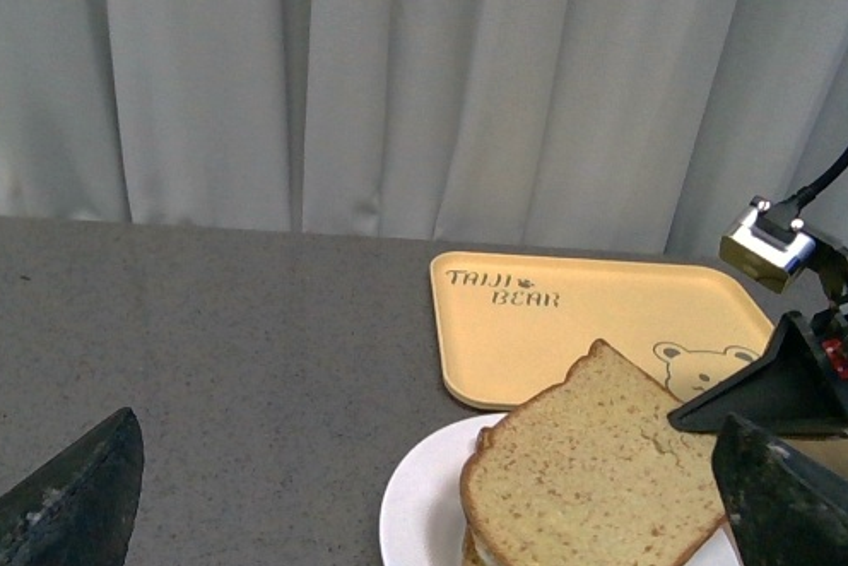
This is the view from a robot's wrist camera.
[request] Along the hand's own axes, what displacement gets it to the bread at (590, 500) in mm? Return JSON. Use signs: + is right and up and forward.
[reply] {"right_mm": 110, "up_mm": -196, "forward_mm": 178}
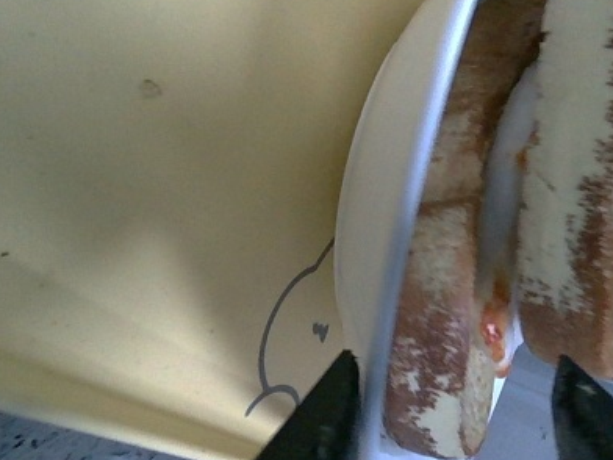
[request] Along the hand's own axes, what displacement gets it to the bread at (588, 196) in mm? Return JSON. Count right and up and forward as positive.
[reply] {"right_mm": 21, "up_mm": 26, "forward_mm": 12}
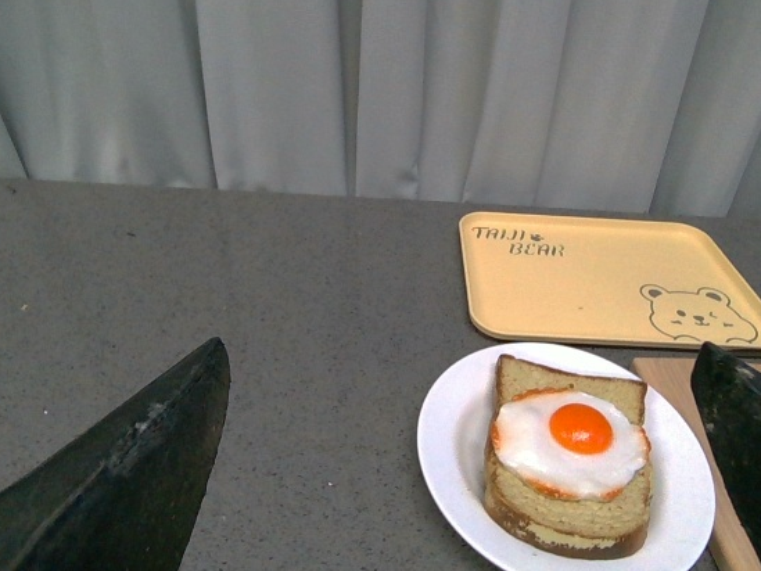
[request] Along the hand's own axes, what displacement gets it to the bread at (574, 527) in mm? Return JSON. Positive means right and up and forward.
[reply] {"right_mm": 90, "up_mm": -236, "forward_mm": 124}
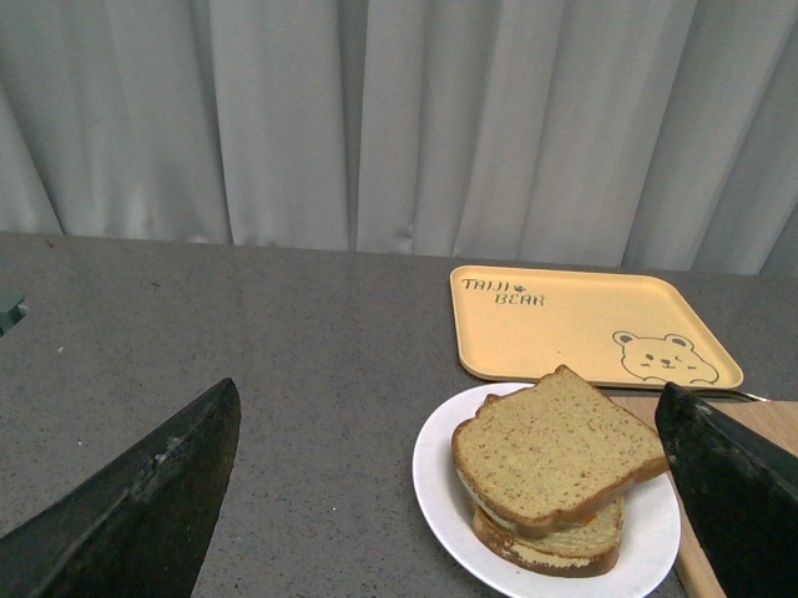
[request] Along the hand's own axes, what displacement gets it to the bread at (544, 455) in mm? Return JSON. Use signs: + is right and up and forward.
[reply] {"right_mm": 96, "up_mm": -207, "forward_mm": 179}
